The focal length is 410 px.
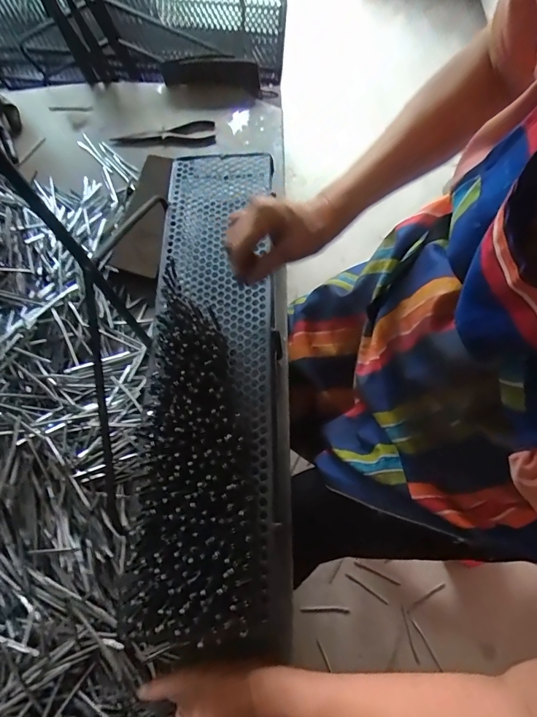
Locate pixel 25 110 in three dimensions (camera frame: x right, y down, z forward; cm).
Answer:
(-46.5, -47.3, 78.8)

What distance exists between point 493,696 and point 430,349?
0.253 metres

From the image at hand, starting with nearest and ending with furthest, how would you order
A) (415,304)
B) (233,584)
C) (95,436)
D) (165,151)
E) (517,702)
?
(517,702) < (233,584) < (415,304) < (95,436) < (165,151)

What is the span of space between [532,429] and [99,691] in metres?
0.466

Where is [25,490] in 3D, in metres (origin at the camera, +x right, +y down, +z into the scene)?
(-0.287, 0.155, 0.486)

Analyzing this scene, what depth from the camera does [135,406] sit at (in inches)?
20.87

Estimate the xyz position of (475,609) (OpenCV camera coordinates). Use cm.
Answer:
(42.3, 51.3, 84.4)

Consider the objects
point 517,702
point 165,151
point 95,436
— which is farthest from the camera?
point 165,151

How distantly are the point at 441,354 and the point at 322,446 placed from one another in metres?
0.312

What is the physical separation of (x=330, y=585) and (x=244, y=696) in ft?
1.931

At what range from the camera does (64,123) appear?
798mm

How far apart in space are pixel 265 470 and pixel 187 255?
0.988 ft

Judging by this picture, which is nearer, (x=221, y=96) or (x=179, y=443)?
(x=179, y=443)

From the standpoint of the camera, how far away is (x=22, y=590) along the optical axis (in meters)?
0.447

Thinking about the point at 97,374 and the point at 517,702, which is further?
the point at 97,374

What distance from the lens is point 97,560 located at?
1.485 ft

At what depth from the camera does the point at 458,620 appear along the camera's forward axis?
84.0cm

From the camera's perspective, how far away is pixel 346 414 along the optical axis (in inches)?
22.36

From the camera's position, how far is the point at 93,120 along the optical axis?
78.9cm

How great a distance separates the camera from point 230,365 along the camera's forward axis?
47.7cm

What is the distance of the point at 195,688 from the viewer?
13.77 inches

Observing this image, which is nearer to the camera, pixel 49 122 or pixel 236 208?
pixel 236 208

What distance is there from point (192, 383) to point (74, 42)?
750 mm
